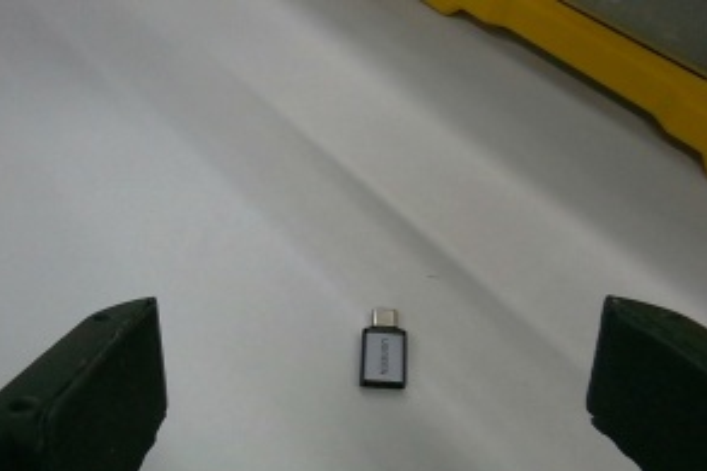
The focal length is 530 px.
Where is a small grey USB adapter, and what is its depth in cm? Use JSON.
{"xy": [384, 339], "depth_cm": 16.7}
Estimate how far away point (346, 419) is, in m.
0.16
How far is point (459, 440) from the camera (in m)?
0.15
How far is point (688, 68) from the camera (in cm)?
19.8
